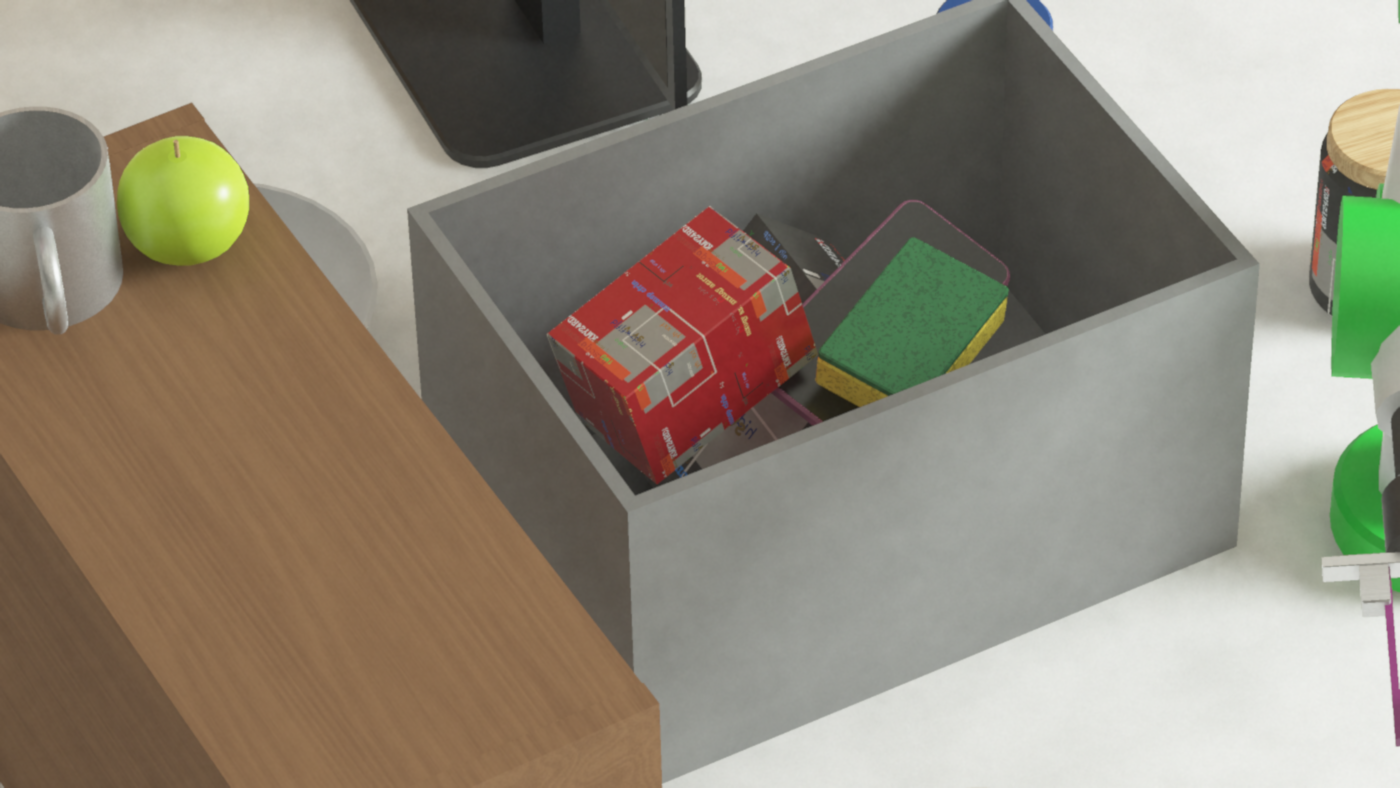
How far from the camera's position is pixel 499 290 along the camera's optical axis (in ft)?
9.552

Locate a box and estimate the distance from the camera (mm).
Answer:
[683,344], 2766 mm

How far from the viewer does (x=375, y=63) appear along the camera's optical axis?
326.4cm

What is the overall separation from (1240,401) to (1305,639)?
142 millimetres

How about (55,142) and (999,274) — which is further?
(999,274)

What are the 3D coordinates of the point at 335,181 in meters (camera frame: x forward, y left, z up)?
(3.188, 0.221, 0.129)

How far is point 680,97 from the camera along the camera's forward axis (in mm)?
3013

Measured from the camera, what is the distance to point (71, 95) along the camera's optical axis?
3247mm

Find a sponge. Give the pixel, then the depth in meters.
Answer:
(911, 326), 2.824 meters

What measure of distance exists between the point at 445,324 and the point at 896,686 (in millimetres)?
318

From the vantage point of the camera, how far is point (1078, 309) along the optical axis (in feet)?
9.921

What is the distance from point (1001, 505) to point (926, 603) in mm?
71

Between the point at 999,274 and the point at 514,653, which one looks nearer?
the point at 514,653

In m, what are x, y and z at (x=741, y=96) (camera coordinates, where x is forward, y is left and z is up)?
(2.907, -0.023, 0.165)

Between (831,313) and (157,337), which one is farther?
(831,313)

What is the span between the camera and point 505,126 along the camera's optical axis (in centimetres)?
320.6

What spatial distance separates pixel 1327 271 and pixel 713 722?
0.494 m

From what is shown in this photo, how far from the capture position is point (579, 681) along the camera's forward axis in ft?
8.044

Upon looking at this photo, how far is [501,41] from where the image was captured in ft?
10.700
